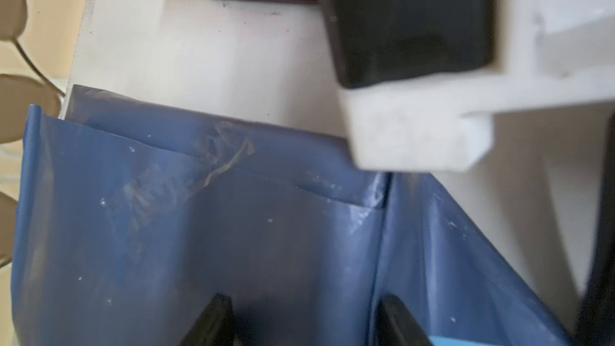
Query: Lining up with the paper near (200, 244) — what's the left/right and up/down move for the gripper?
(1) left: 3.5 centimetres, up: 1.2 centimetres (2) right: 3.5 centimetres, up: 1.2 centimetres
Result: 1
Query: How far forward is the paper near (200, 244), measured from the fingertips along where the gripper points, in centimetres?
Result: 1.4 centimetres
